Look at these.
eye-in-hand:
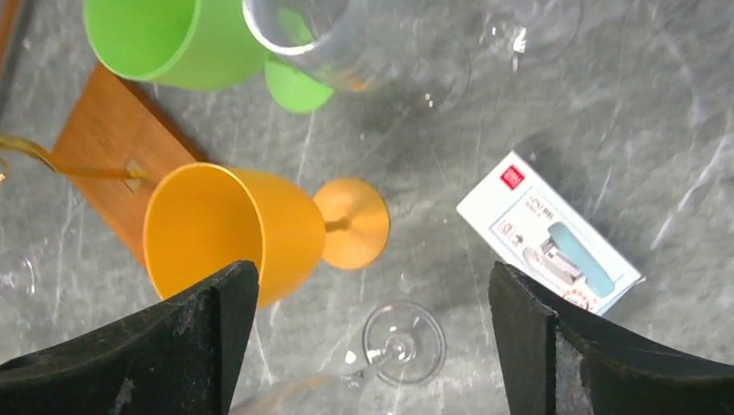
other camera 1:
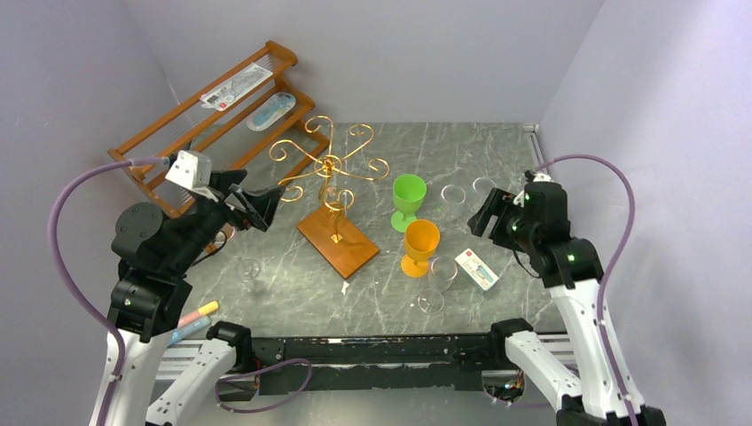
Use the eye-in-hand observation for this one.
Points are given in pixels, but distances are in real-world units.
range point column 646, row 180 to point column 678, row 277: 6.6 cm
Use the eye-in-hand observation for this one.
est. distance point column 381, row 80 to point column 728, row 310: 25.8 cm
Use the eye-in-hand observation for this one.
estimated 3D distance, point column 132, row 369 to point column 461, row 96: 32.0 cm
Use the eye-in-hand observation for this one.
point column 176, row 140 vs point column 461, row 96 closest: point column 461, row 96
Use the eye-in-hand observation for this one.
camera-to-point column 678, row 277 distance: 30.9 cm
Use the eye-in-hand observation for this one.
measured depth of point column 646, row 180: 31.5 cm
